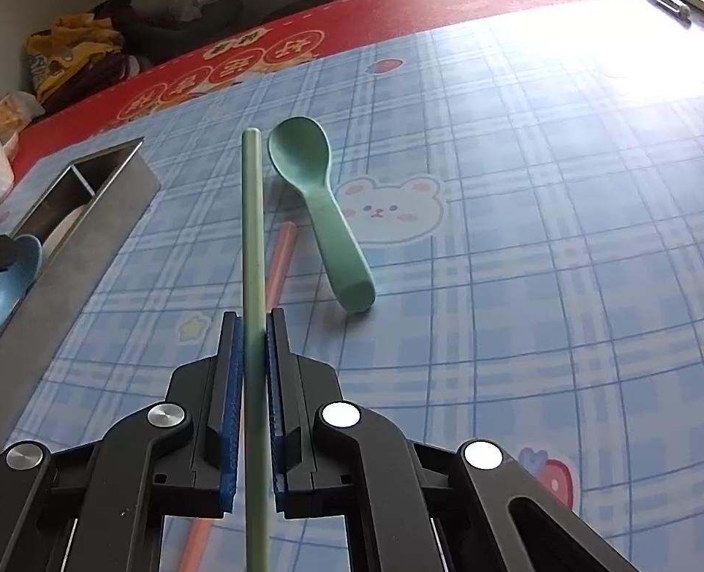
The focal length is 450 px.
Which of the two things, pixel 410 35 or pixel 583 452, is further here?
pixel 410 35

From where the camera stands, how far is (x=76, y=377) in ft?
0.667

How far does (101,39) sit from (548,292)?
109.2cm

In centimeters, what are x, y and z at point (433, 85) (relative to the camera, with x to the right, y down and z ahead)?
(6.0, -13.2, 28.2)

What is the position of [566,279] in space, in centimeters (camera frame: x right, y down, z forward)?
(8.3, 0.0, 16.1)

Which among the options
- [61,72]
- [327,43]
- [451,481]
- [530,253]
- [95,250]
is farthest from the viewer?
[61,72]

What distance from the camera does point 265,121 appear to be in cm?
32.5

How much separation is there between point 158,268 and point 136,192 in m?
0.077

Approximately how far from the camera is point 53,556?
0.054 metres

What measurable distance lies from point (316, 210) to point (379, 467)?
0.488 feet

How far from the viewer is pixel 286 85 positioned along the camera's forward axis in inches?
14.17

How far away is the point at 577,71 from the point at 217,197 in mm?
249

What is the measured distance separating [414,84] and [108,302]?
24.6 centimetres

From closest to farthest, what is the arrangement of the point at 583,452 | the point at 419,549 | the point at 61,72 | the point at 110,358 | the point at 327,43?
1. the point at 419,549
2. the point at 583,452
3. the point at 110,358
4. the point at 327,43
5. the point at 61,72

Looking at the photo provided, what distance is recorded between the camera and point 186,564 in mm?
127

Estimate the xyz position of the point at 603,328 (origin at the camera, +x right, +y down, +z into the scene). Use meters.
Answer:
(0.091, 0.018, 0.143)

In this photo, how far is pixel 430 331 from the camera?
167 millimetres

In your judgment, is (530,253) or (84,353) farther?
(84,353)

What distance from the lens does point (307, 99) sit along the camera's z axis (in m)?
0.327

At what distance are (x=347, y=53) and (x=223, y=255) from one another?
24.1 cm

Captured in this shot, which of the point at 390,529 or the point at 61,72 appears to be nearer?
the point at 390,529

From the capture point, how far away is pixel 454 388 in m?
0.150

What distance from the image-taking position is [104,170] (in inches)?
12.15
